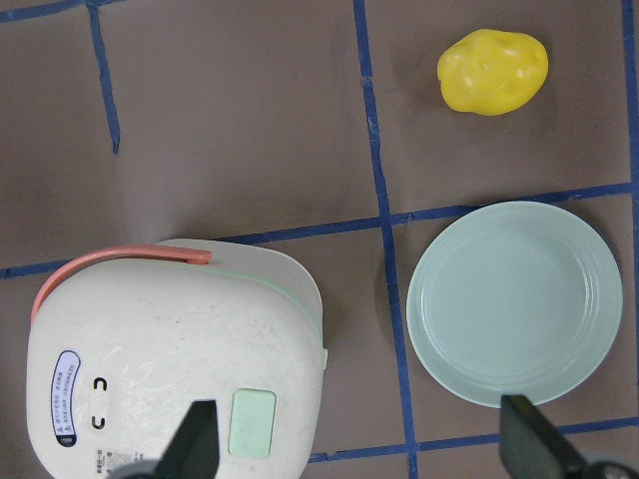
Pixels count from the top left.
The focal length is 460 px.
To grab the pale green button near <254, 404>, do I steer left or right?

left

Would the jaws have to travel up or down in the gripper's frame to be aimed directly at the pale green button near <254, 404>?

down

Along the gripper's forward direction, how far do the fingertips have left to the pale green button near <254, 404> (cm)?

11.8

